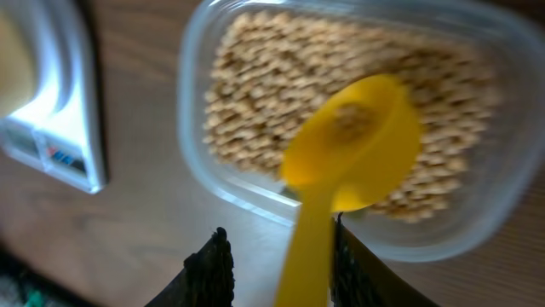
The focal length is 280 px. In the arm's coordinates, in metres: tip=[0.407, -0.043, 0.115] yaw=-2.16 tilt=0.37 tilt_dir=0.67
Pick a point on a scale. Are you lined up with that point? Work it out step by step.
Scale: at (49, 131)
Going straight down, the gripper lands at: (328, 148)
Error right in the image ≈ -0.291 m
Error up in the image ≈ -0.009 m (measured in the arm's xy plane; from this camera angle, the point appears above the landing spot)
Image right, in the arm's axes = (cos(yaw), sin(yaw)) = (cos(-2.16), sin(-2.16)) = (-0.556, -0.831)
Image up, in the arm's axes = (-sin(yaw), cos(yaw)) = (0.831, -0.556)
Move = error right * image right + error up * image up = -0.291 * (-0.556, -0.831) + (-0.009) * (0.831, -0.556) = (0.154, 0.247) m
Goal = tip + move = (0.407, -0.043) + (0.154, 0.247) = (0.561, 0.204) m
Length of the move = sqrt(0.154^2 + 0.247^2) = 0.291 m
Lined up (within 0.02 m)? 0.291 >= 0.02, so no
